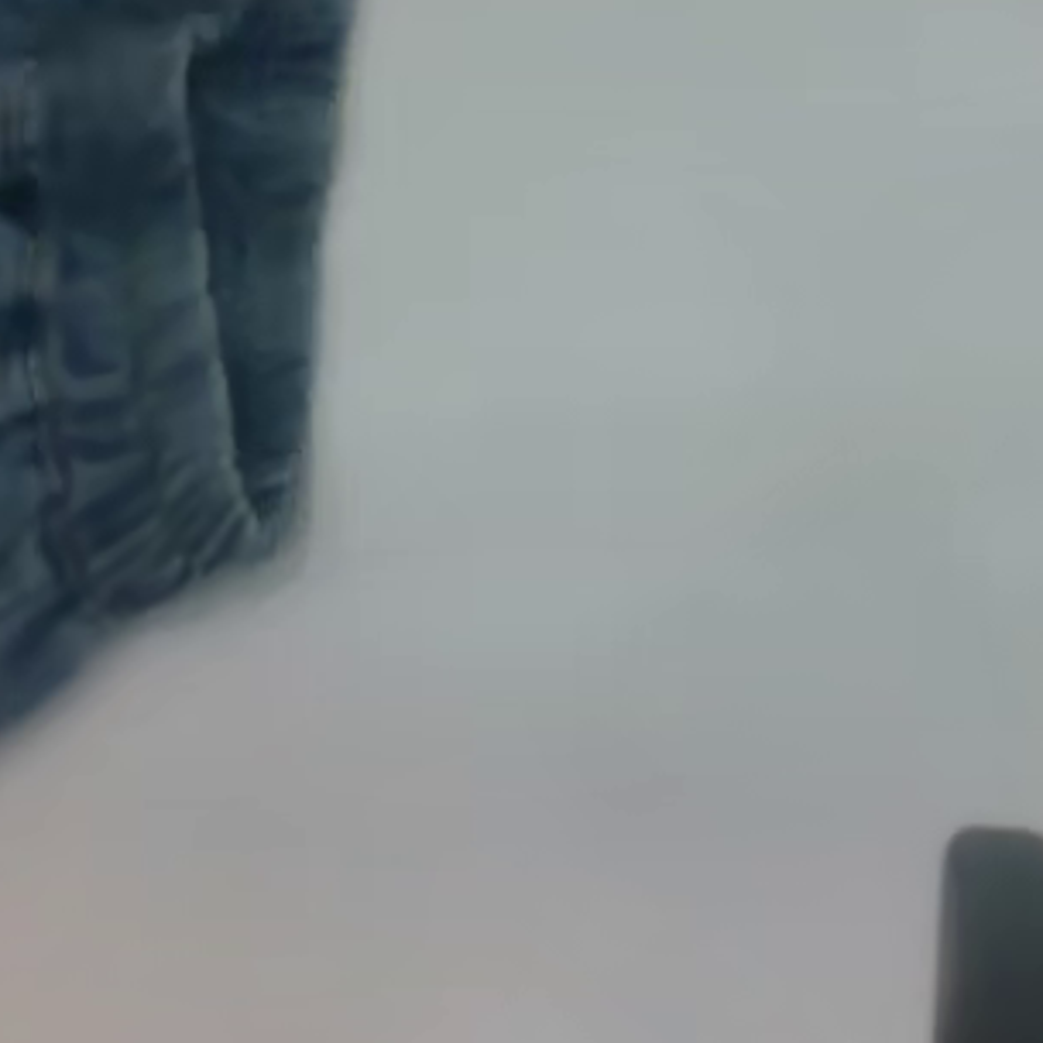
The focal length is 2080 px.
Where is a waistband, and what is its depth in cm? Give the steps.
Position in the image: (252, 255)
Endpoints: (34, 196), (320, 231)
Apparent span = √((320 - 34)² + (231 - 196)²) = 288 px
Physical span ≈ 6.9 cm
Depth = focal length · physical span / apparent span = 2080 · 6.9 / 288 = 49.8 cm
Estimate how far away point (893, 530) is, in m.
0.445
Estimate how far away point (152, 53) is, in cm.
51.5
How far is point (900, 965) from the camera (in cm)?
39.9
